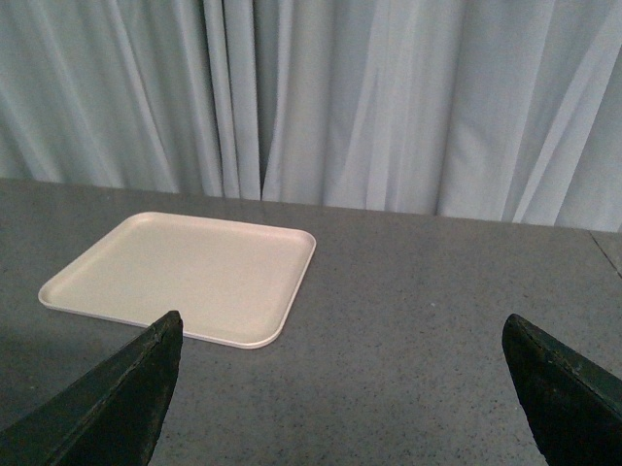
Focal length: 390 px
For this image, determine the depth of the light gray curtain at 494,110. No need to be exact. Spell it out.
twenty inches
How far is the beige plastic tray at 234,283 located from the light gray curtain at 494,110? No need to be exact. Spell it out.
sixteen inches
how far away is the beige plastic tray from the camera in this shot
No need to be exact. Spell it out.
twenty inches
